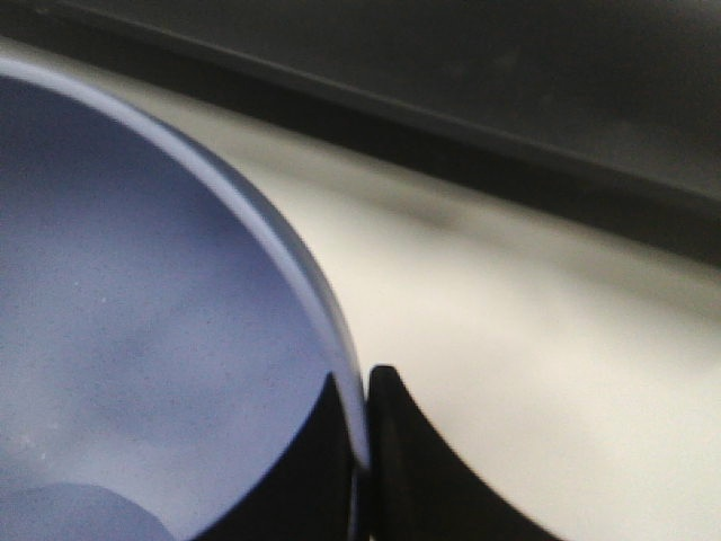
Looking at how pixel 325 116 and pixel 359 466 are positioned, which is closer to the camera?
pixel 359 466

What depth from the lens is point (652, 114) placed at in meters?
0.183

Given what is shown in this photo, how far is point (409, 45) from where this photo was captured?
197mm

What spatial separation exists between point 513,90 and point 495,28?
2.2cm

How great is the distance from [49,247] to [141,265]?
2.5 cm

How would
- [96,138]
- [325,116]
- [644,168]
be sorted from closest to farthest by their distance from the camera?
[96,138]
[644,168]
[325,116]

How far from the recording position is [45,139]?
128mm

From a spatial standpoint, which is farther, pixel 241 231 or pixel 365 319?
pixel 365 319

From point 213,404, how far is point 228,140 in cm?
17.6

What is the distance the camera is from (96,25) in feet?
0.719

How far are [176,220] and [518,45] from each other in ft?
0.418

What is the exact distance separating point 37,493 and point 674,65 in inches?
9.42

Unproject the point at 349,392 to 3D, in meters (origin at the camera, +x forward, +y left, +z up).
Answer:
(0.100, 0.003, -0.024)

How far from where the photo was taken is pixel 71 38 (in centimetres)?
22.6

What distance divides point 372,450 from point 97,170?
0.096 m

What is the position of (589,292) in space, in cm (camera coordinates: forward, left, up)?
(27.9, -11.3, -1.7)

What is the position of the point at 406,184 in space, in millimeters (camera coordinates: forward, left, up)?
(279, -21, 38)

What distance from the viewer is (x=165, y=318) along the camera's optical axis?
15.8 cm

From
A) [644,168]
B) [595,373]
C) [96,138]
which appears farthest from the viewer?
[595,373]

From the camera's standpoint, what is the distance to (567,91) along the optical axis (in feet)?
0.617

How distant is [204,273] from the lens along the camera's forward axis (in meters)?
0.150

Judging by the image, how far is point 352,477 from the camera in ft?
0.272

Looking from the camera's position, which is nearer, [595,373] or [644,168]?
[644,168]
